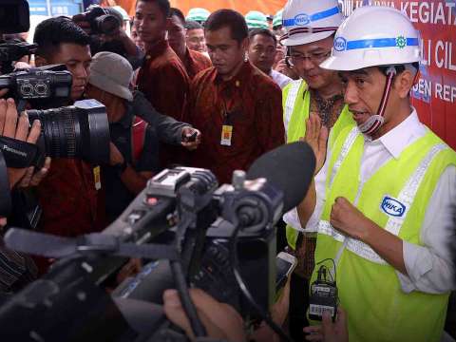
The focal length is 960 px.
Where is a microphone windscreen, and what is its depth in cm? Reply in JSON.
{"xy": [287, 171], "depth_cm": 160.0}
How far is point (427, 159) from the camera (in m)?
2.236
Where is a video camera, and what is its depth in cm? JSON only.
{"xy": [9, 54], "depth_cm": 270.6}
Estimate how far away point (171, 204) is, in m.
1.538
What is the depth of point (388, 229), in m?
2.246
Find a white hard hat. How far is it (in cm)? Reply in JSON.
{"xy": [374, 40], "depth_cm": 238.8}
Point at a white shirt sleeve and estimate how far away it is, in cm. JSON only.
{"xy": [434, 240], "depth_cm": 217.6}
